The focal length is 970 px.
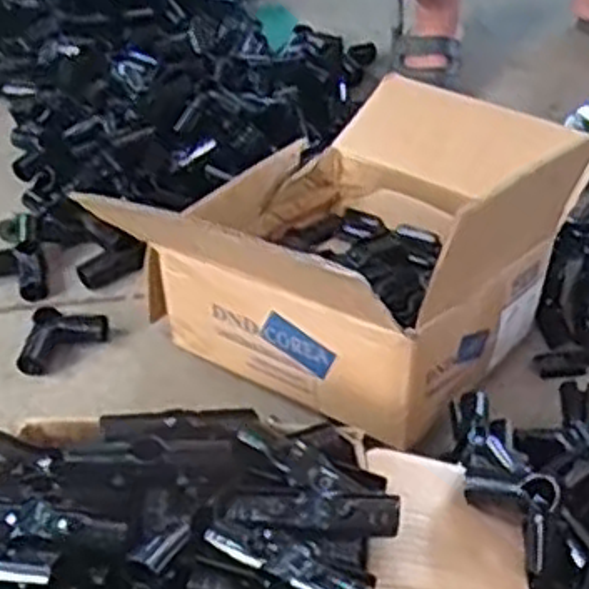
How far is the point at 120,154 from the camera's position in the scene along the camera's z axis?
129.6 cm

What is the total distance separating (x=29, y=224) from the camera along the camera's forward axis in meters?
1.237

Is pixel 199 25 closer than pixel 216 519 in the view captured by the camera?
No

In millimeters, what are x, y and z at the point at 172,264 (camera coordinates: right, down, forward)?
(-128, -31, 1030)

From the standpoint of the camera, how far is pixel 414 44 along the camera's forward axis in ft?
5.108

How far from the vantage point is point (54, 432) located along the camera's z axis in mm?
863

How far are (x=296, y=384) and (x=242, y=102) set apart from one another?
43.4 centimetres

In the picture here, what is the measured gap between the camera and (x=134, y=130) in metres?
1.305

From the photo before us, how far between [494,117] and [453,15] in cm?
42.7

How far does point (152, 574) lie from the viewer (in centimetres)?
70.5

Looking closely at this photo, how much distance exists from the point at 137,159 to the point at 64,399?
14.47 inches

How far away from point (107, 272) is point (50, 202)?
0.119m

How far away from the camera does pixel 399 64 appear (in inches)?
61.35

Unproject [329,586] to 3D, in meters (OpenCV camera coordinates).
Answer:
(0.024, 0.205, 0.669)

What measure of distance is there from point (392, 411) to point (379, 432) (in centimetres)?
3.0

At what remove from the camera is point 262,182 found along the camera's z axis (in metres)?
1.152

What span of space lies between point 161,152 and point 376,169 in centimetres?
28.5

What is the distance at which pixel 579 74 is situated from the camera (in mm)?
1536

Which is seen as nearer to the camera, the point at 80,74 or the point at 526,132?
the point at 526,132

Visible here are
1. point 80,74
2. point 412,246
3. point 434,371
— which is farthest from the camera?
point 80,74

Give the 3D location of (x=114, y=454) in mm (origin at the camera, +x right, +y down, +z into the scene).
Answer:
(-142, 127, 772)

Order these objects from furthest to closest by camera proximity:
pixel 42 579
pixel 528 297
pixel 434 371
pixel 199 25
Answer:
pixel 199 25
pixel 528 297
pixel 434 371
pixel 42 579
